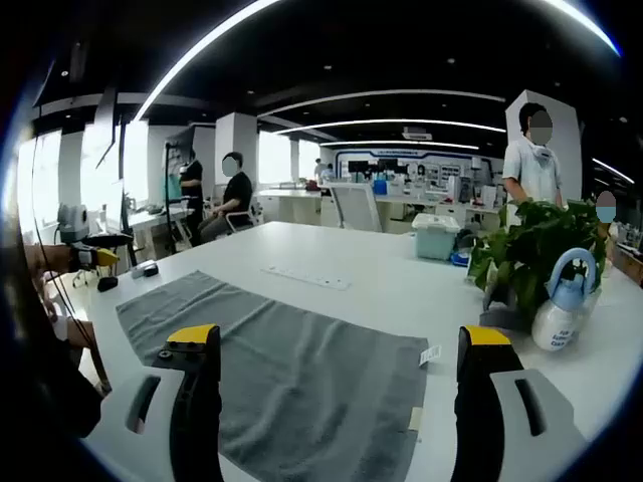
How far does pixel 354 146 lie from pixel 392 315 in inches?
250.11

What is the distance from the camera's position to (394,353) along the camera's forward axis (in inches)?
12.39

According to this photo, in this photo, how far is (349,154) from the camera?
6.136 metres

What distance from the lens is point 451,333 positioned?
13.52 inches

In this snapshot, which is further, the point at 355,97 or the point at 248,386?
the point at 355,97

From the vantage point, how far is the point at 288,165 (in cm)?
612.8

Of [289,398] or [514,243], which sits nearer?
[289,398]

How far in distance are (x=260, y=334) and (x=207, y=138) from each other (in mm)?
5349

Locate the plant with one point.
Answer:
(521,260)

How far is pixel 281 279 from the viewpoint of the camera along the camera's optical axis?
59.2 centimetres

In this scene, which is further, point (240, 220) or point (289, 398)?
point (240, 220)

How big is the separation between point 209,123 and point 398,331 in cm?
567.2

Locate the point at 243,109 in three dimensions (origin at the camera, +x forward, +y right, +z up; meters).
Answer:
(3.884, -2.014, 2.785)

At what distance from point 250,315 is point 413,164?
617.9 centimetres

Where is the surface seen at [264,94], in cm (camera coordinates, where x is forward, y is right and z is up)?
(336.1, -134.1, 272.2)

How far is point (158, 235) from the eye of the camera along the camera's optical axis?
2105mm

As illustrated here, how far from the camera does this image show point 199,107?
127.76 inches

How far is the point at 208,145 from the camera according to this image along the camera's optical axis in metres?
4.157
